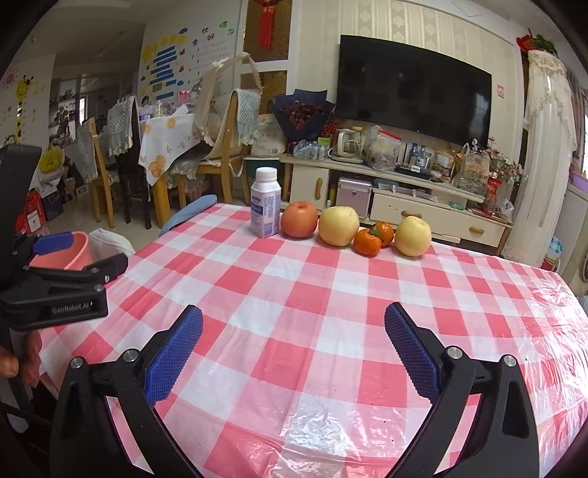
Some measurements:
Please determine how far apart the spot at pixel (381,161) and the milk bottle @ (266,207) are. Report lengths in centimetres.
Straight line: 111.0 centimeters.
At what distance from the camera does the spot at pixel (309,300) appear, in centimetres?
Approximately 30.5 centimeters.
